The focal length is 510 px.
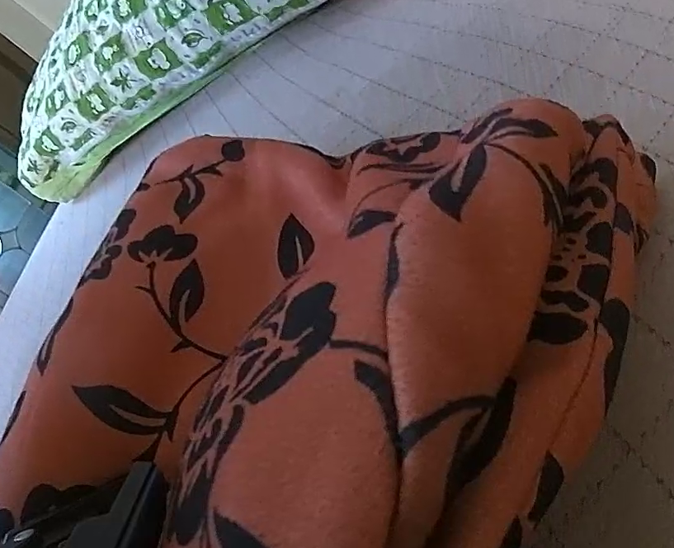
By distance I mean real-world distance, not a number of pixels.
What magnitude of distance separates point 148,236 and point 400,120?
0.560ft

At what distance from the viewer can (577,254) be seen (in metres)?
0.094

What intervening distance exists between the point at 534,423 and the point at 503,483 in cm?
1.1

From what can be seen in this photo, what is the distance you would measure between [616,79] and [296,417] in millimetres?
247

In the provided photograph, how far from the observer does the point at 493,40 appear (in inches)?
11.76

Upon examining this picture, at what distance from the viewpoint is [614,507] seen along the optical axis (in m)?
0.119

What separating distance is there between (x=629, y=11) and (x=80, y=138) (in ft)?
1.904

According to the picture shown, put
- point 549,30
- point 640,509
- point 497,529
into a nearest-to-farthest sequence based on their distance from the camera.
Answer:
point 497,529 → point 640,509 → point 549,30

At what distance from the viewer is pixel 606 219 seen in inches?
3.90

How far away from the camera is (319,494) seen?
0.059 metres

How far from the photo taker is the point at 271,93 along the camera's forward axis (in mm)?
443

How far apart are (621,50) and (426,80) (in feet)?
0.424

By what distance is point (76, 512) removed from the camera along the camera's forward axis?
13.2cm

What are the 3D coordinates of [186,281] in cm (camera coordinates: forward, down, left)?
(19.0, 0.3, 5.8)

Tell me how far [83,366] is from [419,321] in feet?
0.442

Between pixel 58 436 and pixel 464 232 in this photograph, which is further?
pixel 58 436

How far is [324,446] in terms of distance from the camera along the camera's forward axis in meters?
0.064

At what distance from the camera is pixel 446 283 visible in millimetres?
74

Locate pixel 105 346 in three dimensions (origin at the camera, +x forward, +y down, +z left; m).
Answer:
(0.163, 0.024, 0.081)

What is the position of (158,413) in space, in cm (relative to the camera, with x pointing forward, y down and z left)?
(15.9, 4.7, 6.0)

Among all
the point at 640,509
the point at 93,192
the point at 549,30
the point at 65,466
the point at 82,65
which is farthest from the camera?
the point at 93,192

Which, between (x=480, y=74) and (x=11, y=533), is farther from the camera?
(x=480, y=74)
